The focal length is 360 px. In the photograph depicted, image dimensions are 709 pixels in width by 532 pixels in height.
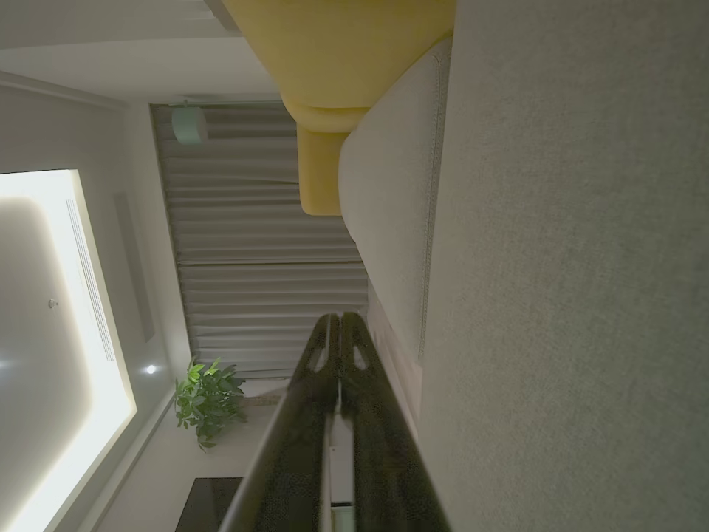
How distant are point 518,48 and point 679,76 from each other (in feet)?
0.407

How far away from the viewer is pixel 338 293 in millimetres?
4006

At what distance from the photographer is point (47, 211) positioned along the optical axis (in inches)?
95.26

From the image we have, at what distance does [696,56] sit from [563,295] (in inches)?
4.07

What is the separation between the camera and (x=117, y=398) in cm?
309.4

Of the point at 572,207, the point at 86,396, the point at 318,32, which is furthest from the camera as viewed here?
the point at 86,396

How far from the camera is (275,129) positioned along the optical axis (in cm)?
352.2

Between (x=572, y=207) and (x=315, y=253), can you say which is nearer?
(x=572, y=207)

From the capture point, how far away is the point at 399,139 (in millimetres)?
668

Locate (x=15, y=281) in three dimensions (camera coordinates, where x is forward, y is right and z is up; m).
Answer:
(2.124, -2.122, -0.088)

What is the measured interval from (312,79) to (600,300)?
3.101 feet

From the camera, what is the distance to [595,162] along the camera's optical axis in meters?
0.166

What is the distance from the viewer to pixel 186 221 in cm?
368.2

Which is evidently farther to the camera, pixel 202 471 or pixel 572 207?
pixel 202 471

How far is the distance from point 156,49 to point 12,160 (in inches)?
51.83

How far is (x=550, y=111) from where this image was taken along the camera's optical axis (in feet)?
0.650

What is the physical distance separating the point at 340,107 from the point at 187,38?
73.4 centimetres

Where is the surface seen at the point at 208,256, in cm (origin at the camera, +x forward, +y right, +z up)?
(378.7, -153.8, 10.4)

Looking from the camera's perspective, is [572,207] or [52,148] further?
[52,148]

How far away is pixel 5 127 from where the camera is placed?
6.880 ft

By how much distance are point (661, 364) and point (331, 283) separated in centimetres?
386.0

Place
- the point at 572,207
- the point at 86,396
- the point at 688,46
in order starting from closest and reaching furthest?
the point at 688,46, the point at 572,207, the point at 86,396

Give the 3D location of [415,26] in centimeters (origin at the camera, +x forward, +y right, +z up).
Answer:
(55.6, 8.8, 34.7)
